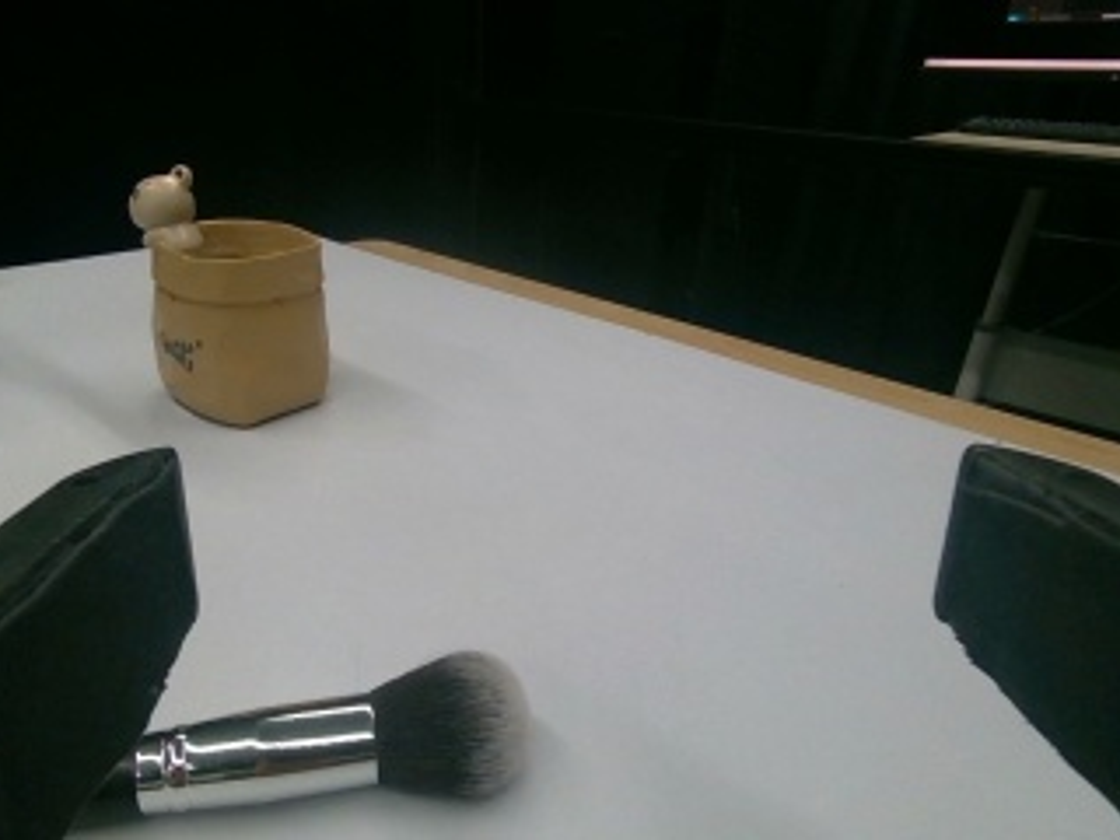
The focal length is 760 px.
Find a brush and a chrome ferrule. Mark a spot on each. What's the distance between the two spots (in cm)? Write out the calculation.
Brush: at (425, 736), depth ≈ 16.9 cm
Chrome ferrule: at (288, 750), depth ≈ 16.6 cm
Offset in the image plane ≈ 3.0 cm
Depth offset = 16.9 − 16.6 = 0.3 cm
Straight-line distance = √(offset in the image plane² + depth offset²) = √(3.0² + 0.3²) = 3.0 cm
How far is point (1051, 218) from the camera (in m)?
1.49
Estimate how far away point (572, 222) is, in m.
1.65
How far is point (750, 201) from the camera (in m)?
1.65
